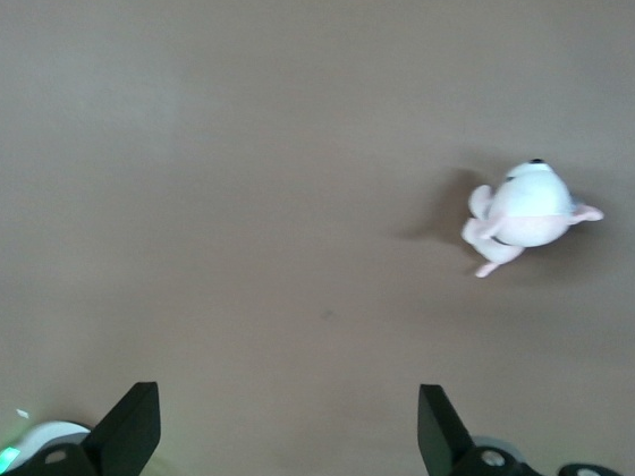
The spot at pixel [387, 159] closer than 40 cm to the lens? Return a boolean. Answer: false
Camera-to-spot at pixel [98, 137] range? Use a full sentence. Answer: The spot at pixel [98, 137] is at a depth of 66.1 cm.
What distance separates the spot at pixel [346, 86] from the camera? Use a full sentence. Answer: In this image, the depth of the spot at pixel [346, 86] is roughly 67.3 cm.
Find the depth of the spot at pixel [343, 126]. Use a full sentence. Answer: The spot at pixel [343, 126] is at a depth of 67.9 cm.
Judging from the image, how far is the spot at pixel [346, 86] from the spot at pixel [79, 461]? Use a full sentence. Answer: The 3D distance between the spot at pixel [346, 86] and the spot at pixel [79, 461] comes to 64.4 cm.
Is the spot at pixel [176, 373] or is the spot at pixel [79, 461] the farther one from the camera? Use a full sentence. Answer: Depth comparison of the spot at pixel [176, 373] and the spot at pixel [79, 461]: the farther is the spot at pixel [176, 373].
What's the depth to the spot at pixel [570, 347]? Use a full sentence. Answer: Relative to the camera, the spot at pixel [570, 347] sits at a depth of 74.3 cm.
